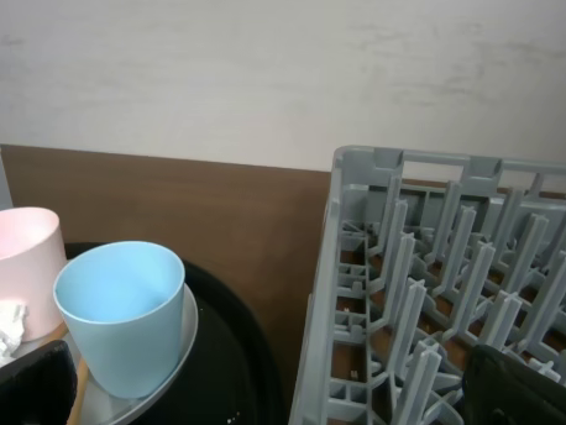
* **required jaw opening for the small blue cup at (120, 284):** 0.06 m
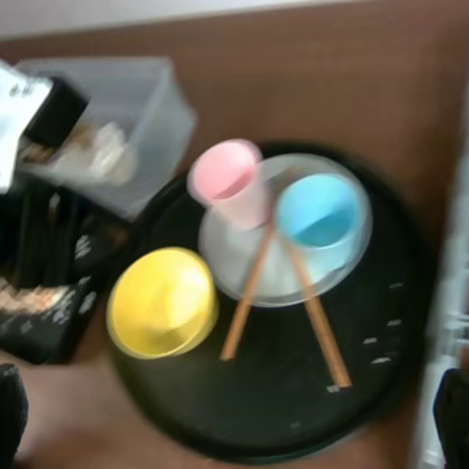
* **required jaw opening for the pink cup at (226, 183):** 0.08 m
